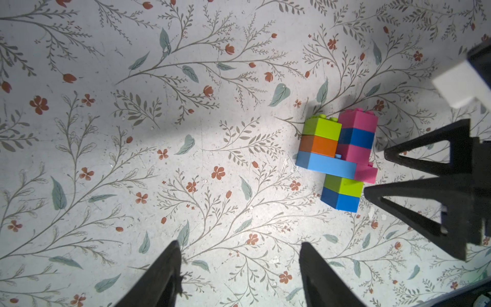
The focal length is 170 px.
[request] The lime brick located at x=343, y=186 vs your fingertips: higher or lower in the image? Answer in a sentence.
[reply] The lime brick located at x=343, y=186 is higher in the image.
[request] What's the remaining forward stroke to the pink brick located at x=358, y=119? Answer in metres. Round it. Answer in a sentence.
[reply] Along the gripper's pointing direction, the pink brick located at x=358, y=119 lies ahead of the fingertips by 0.14 m.
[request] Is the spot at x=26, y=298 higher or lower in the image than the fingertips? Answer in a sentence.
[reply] In the image, the spot at x=26, y=298 appears lower than the fingertips.
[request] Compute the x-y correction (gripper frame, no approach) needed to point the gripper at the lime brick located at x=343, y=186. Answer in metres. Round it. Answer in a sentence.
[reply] The sideways and vertical offset from the gripper's axis to the lime brick located at x=343, y=186 is 0.12 m right and 0.04 m down.
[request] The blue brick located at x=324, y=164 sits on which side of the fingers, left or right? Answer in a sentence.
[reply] Aligning the TCP with the blue brick located at x=324, y=164 requires a shift to the right.
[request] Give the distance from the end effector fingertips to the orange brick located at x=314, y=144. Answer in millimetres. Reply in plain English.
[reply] Straight-line range from the fingertips to the orange brick located at x=314, y=144: 145 mm.
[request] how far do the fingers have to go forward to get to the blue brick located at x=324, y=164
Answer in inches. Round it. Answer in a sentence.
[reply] Only counting the approach direction, the blue brick located at x=324, y=164 is forward of the fingertip plane by 4 in.
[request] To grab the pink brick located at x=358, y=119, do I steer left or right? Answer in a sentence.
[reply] With the gripper as reference, the pink brick located at x=358, y=119 sits to the right.
